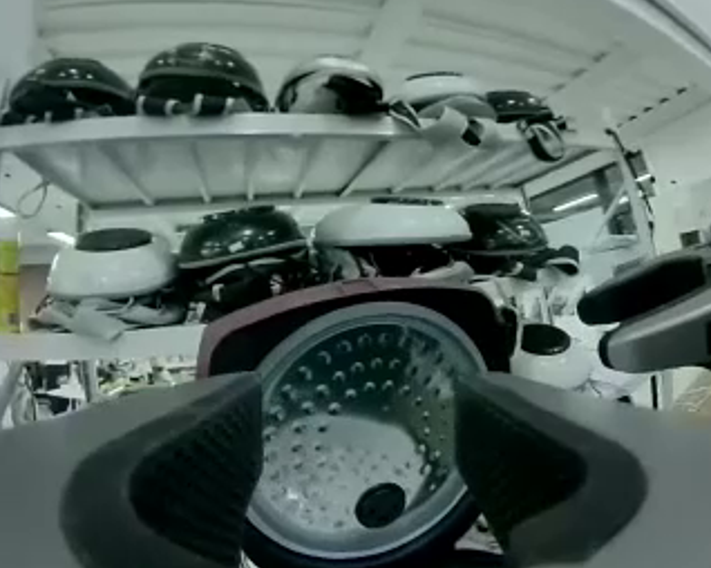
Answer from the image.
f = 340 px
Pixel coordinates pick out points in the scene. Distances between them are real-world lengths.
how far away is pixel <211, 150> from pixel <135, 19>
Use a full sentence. The estimated distance from pixel <211, 150> to pixel <135, 19> is 1264 mm.
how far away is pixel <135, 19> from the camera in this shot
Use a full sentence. Seen from the camera, pixel <135, 19> lies at a depth of 1152 mm.
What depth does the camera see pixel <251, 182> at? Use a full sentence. The z-distance from the camera to pixel <251, 182> is 1030 mm.
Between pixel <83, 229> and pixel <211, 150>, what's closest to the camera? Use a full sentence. Checking pixel <83, 229> against pixel <211, 150>, the one with less depth is pixel <211, 150>.
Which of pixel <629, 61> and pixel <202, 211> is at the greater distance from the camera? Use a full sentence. Of the two, pixel <629, 61> and pixel <202, 211>, the farther is pixel <629, 61>.
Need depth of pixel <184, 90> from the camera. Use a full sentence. From the viewpoint of this photo, pixel <184, 90> is 552 mm away.
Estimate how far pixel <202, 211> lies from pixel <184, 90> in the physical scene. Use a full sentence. Pixel <202, 211> lies at a distance from pixel <184, 90> of about 631 mm.
